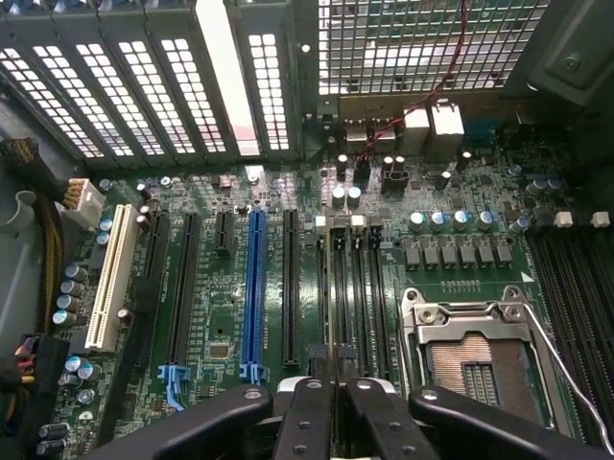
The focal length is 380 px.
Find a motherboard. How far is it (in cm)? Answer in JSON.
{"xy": [259, 265], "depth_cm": 21.5}
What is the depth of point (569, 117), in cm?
24.1
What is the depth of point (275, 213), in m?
0.241
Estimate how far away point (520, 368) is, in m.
0.191
